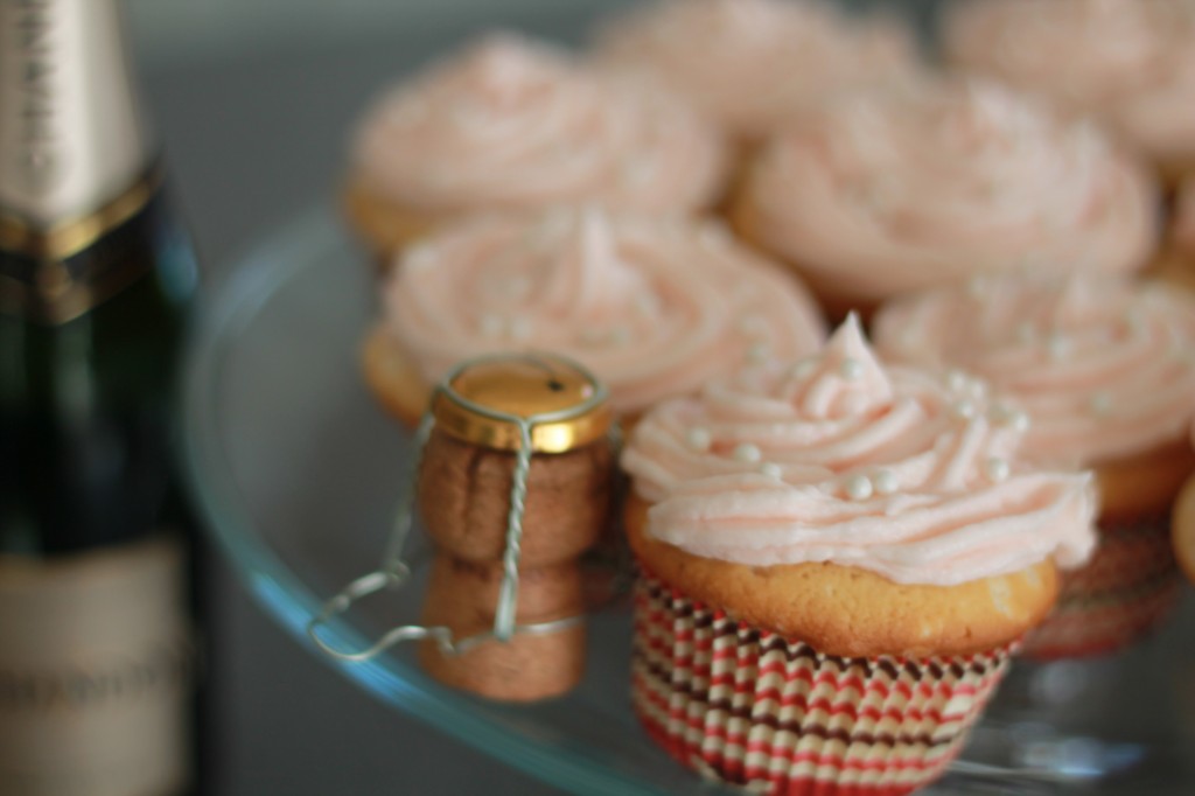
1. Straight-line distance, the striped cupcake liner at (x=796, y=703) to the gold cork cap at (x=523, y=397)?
6.5 centimetres.
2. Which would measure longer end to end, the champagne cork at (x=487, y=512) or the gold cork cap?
The champagne cork.
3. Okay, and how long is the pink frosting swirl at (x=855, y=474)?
7.2 centimetres.
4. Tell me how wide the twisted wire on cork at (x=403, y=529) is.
3.3 centimetres.
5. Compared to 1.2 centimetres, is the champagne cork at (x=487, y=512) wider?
Yes.
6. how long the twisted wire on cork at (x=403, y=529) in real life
5.6 centimetres.
